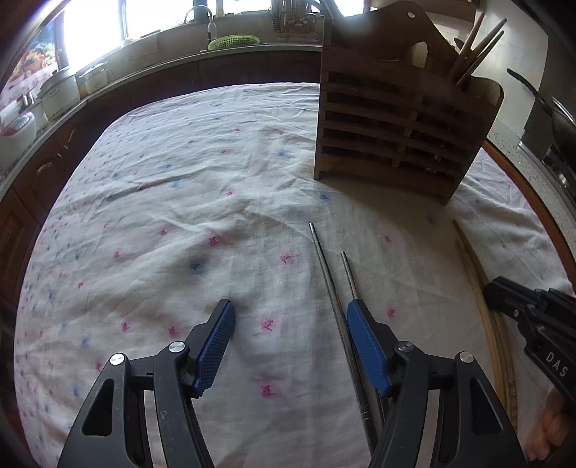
> distance from the surface at column 411, row 163 to the surface at column 343, row 407 in millimetres?
203
> What's the camera depth reading for the surface at column 411, row 163 in millimetres?
176
> Pick the farther one: the surface at column 157, row 257 or the surface at column 354, row 331.
surface at column 157, row 257
> Estimate the distance from the camera to the surface at column 287, row 205. [millimetres]
182
> camera distance: the surface at column 401, row 148 less than the surface at column 305, row 347? (yes/no)
no
> what depth is the surface at column 343, row 407 at
[millimetres]
99
